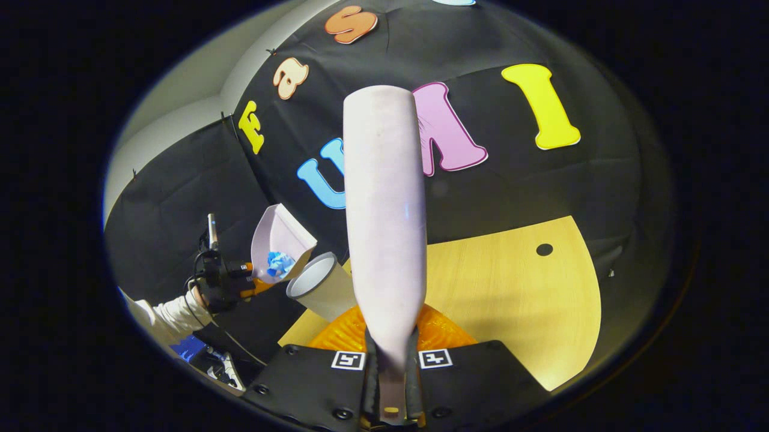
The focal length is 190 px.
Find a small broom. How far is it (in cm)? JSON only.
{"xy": [384, 216], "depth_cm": 8.1}
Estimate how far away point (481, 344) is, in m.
0.061
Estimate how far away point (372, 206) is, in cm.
8.1
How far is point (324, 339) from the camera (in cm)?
7.7
